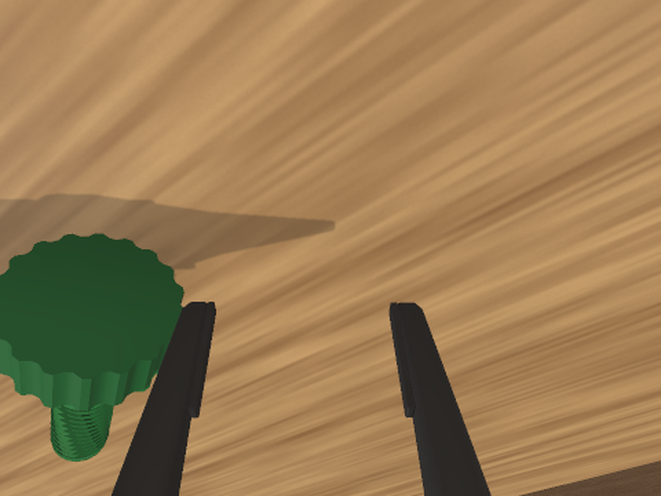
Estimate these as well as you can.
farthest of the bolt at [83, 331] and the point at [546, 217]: the point at [546, 217]
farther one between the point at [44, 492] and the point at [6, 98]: the point at [44, 492]
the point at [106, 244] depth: 144 mm
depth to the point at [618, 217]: 150 mm
